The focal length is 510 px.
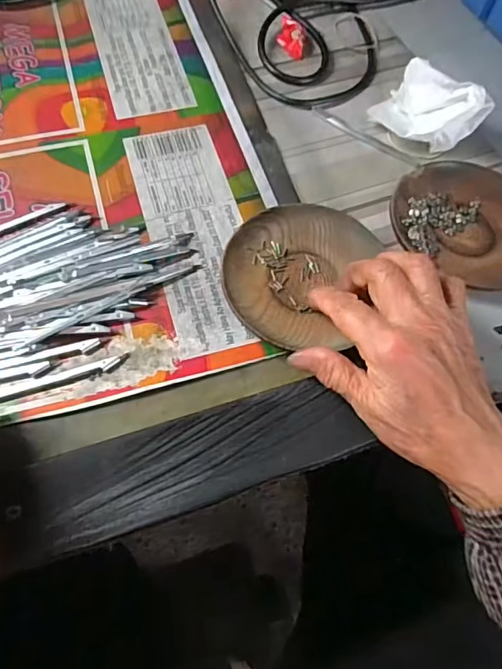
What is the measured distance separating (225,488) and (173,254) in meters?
0.163

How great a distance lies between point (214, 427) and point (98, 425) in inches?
2.70

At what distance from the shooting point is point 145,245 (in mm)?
353

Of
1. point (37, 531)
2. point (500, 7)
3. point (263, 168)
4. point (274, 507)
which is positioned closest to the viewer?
point (37, 531)

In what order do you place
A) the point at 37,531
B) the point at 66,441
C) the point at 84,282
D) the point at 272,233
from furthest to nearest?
the point at 272,233 → the point at 84,282 → the point at 66,441 → the point at 37,531

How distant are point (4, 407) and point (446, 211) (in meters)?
0.341

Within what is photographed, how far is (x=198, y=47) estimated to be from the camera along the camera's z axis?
1.514ft

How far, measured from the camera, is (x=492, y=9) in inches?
19.44

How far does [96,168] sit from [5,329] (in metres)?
0.152

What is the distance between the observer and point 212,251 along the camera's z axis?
366mm

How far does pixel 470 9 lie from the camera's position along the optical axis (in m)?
0.514

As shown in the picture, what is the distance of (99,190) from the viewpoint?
38.0cm

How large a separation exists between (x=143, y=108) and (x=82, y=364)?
239 mm

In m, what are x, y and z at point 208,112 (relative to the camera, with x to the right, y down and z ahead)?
(-0.037, -0.192, 0.425)

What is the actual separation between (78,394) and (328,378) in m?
0.151

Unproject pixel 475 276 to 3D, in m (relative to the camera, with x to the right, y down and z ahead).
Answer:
(0.160, -0.042, 0.370)

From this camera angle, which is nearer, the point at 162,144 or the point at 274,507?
the point at 162,144

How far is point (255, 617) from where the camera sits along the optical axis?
848mm

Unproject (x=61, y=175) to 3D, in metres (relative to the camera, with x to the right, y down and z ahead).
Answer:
(-0.148, -0.125, 0.383)

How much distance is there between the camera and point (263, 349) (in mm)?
335

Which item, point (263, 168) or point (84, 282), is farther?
point (263, 168)

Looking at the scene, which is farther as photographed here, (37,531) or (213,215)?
(213,215)

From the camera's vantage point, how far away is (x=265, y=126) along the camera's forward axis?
0.426m
